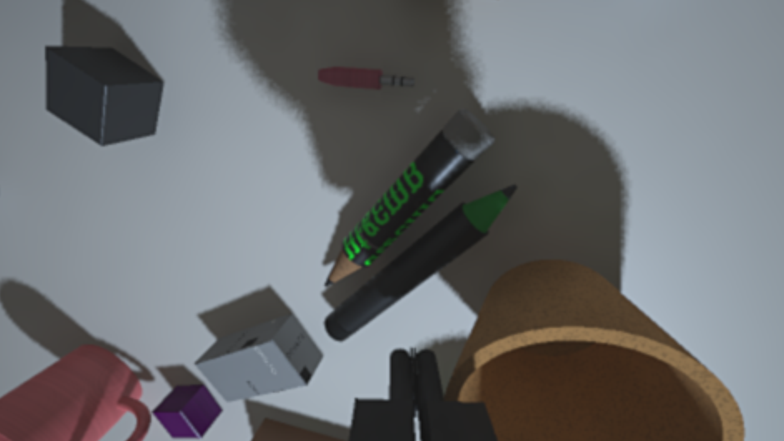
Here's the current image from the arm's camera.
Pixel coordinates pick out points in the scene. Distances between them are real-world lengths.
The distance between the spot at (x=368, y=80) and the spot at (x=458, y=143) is 4.5 cm.
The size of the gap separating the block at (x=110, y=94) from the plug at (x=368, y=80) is 8.6 cm.
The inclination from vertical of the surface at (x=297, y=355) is 1 degree.
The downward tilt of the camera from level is 62 degrees.
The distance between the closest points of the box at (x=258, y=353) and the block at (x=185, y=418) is 5.2 cm.
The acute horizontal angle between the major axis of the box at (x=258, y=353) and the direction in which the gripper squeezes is 31 degrees.
